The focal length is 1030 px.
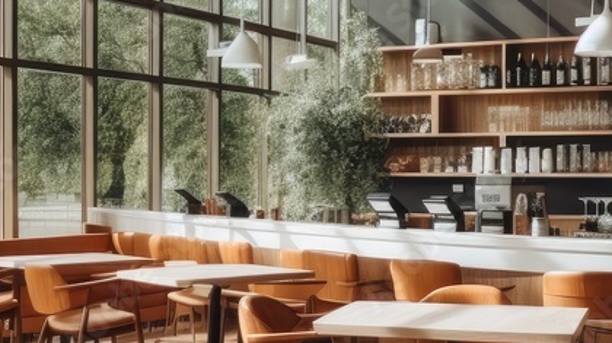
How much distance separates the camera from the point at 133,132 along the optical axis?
34.1 ft

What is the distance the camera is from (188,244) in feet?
27.6

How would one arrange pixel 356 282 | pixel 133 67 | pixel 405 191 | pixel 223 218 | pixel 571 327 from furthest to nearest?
pixel 405 191 > pixel 133 67 > pixel 223 218 > pixel 356 282 > pixel 571 327

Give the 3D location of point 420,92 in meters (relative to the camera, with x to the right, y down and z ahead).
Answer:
(1.37, -0.94, 12.44)

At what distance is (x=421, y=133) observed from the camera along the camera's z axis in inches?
490

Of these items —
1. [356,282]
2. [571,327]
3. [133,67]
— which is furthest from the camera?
[133,67]

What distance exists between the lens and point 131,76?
10.3 m

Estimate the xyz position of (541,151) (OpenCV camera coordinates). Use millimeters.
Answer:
(2676, -230, 11793)

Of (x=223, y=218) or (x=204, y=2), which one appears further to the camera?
(x=204, y=2)

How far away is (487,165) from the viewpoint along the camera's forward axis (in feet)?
38.8

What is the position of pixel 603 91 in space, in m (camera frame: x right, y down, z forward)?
(3.29, -0.88, 11.48)

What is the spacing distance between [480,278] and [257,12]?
6.31 metres

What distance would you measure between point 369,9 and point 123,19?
405 cm

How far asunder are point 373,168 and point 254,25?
7.18ft

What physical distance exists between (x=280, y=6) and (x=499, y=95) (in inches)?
111

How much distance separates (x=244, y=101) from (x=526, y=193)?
17.2ft

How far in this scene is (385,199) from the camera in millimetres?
7378

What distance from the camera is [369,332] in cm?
402

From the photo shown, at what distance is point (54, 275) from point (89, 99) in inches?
139

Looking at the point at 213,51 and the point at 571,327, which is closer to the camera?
the point at 571,327

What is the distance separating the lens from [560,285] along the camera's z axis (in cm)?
560

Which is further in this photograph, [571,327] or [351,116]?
[351,116]

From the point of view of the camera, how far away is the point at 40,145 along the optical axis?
9.34 m
